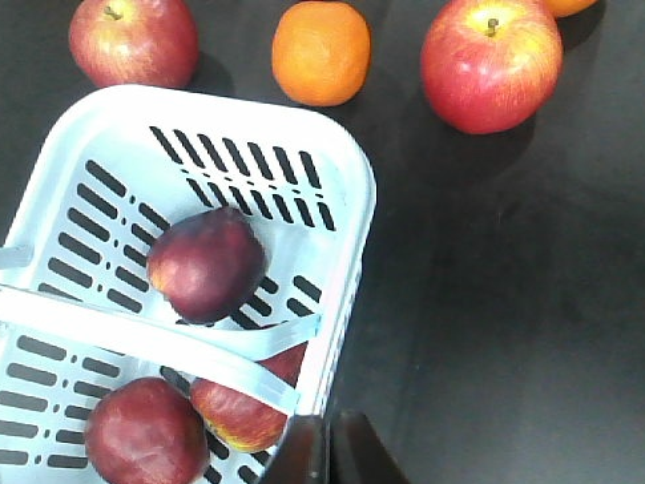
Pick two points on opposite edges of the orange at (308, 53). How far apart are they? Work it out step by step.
Real span ~ 7.5 cm
Opposite edges: (271, 53), (370, 53)
Apparent span = 370 - 271 = 99 px
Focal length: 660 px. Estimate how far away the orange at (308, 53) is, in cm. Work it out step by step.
Distance from the camera = focal length * real span / apparent span = 660 * 7.5 / 99 = 50.0 cm
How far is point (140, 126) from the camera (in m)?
0.420
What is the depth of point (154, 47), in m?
0.506
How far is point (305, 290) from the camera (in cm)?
50.3
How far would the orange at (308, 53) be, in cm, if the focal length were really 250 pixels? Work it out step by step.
Distance from the camera = focal length * real span / apparent span = 250 * 7.5 / 99 = 18.9 cm
